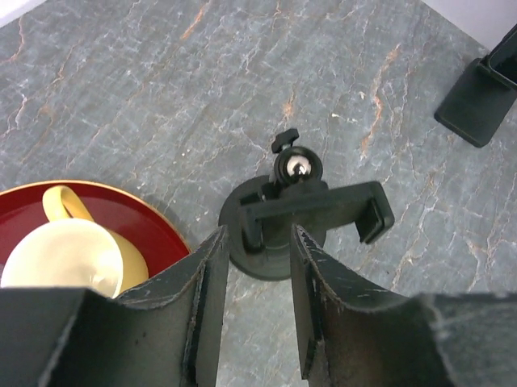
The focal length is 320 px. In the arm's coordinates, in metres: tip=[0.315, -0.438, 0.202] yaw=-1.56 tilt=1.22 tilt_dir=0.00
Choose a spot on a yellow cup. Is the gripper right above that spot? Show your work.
Yellow cup: pixel (61, 203)
Where the gripper would land: (259, 234)
Offset right in the image ≈ -0.150 m
Offset up in the image ≈ 0.042 m
Image right, in the arm's axes = (cos(yaw), sin(yaw)) = (cos(-1.56), sin(-1.56)) = (0.011, -1.000)
Image up, in the arm's axes = (-sin(yaw), cos(yaw)) = (1.000, 0.011)
Move = offset right * image right + offset up * image up = -0.150 * (0.011, -1.000) + 0.042 * (1.000, 0.011) = (0.040, 0.150) m
New position = tip + move = (0.315, -0.438) + (0.040, 0.150) = (0.355, -0.288) m
Length of the move = sqrt(0.040^2 + 0.150^2) = 0.155 m
Lined up (within 0.02 m)? 0.155 >= 0.02, so no
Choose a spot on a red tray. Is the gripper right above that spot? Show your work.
Red tray: pixel (117, 210)
Where the gripper would land: (259, 234)
Offset right in the image ≈ -0.145 m
Offset up in the image ≈ 0.065 m
Image right, in the arm's axes = (cos(yaw), sin(yaw)) = (cos(-1.56), sin(-1.56)) = (0.011, -1.000)
Image up, in the arm's axes = (-sin(yaw), cos(yaw)) = (1.000, 0.011)
Move = offset right * image right + offset up * image up = -0.145 * (0.011, -1.000) + 0.065 * (1.000, 0.011) = (0.063, 0.146) m
New position = tip + move = (0.315, -0.438) + (0.063, 0.146) = (0.378, -0.292) m
Length of the move = sqrt(0.063^2 + 0.146^2) = 0.159 m
Lined up (within 0.02 m)? 0.159 >= 0.02, so no
